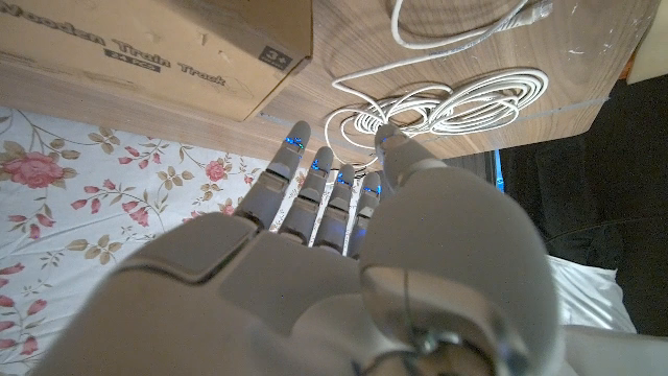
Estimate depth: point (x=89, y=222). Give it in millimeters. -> Roughly 432 millimeters.
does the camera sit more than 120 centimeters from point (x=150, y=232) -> No.
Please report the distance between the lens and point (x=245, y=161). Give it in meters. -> Roughly 0.670 meters.
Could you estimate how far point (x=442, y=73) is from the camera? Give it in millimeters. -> Roughly 321 millimeters.
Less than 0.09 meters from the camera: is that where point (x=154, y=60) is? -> No.
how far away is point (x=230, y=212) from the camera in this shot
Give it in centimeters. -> Roughly 62.5 centimeters.
